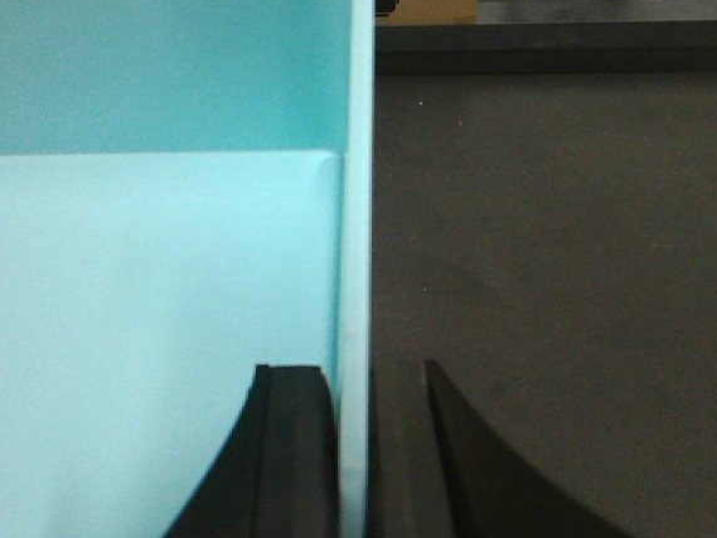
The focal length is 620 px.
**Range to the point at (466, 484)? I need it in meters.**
about 0.081 m

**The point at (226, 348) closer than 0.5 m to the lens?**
yes

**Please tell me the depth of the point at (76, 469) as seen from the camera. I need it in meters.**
about 0.208 m

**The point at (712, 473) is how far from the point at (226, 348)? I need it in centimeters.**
about 44.3 cm

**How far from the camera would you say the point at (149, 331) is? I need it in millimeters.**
about 217 mm

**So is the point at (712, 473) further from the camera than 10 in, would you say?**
yes

